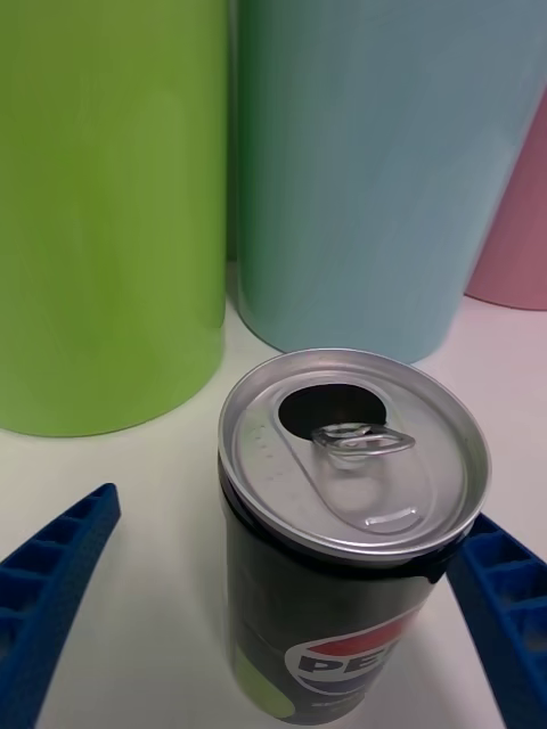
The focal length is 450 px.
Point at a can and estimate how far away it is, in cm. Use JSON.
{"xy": [339, 502], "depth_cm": 7.5}
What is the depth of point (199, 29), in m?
0.148
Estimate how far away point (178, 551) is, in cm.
17.3
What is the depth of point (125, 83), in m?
0.136
